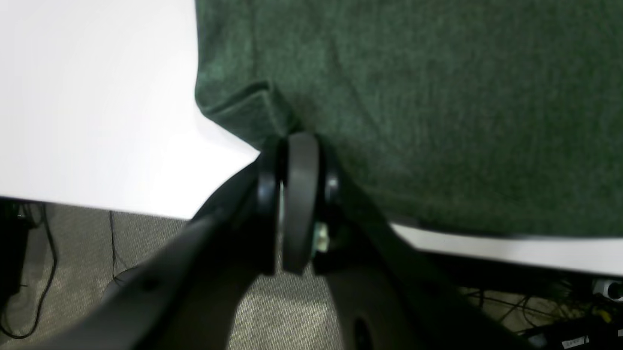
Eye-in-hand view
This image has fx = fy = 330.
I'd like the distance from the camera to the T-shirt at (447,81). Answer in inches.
Roughly 5.2 inches
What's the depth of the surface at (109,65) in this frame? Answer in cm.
Roughly 13.0 centimetres
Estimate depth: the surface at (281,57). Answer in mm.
Roughly 130 millimetres
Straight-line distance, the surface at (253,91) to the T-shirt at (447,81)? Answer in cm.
Roughly 7.6 centimetres
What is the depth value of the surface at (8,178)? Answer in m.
Roughly 0.127 metres
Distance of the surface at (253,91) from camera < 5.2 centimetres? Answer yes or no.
No
